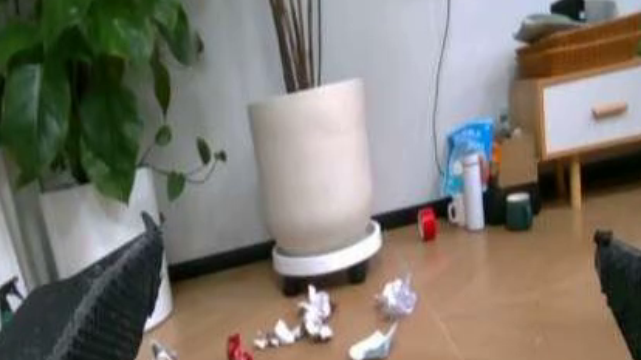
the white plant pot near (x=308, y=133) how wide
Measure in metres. Something like 0.358 m.
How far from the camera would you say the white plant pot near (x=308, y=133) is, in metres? Estimated at 1.539 m.
